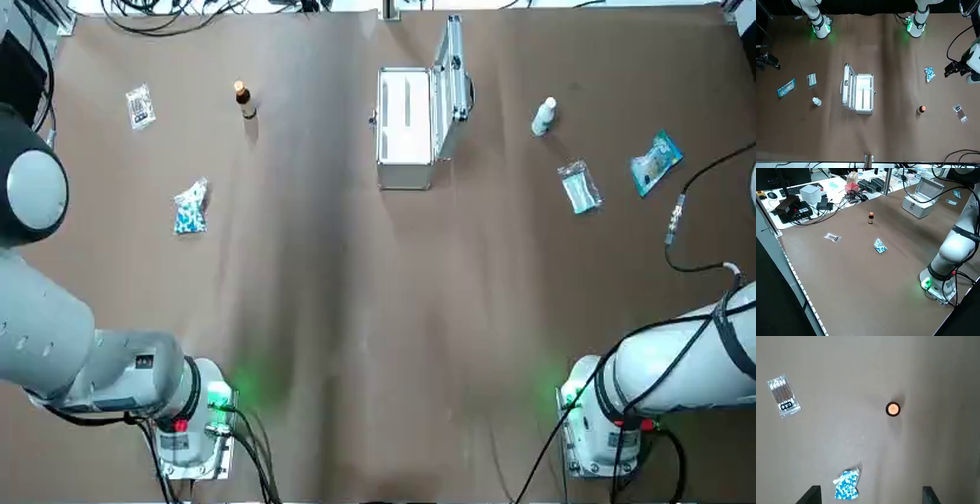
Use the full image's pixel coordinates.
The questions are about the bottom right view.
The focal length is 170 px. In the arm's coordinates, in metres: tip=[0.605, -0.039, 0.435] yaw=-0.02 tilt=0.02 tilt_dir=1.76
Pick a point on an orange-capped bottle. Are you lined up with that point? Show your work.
Orange-capped bottle: at (893, 409)
Going straight down, the gripper lands at: (882, 434)
Error right in the image ≈ 0.033 m
Error up in the image ≈ 0.084 m
Image right, in the arm's axes = (cos(yaw), sin(yaw)) = (cos(-0.02), sin(-0.02)) = (1.000, -0.020)
Image up, in the arm's axes = (-sin(yaw), cos(yaw)) = (0.020, 1.000)
Move = error right · image right + error up · image up = 0.033 · (1.000, -0.020) + 0.084 · (0.020, 1.000) = (0.035, 0.083) m
Target = tip + move = (0.605, -0.039) + (0.035, 0.083) = (0.640, 0.044) m
Length of the move = √(0.035² + 0.083²) = 0.090 m
Lined up (within 0.02 m)? 0.090 ≥ 0.02, so no
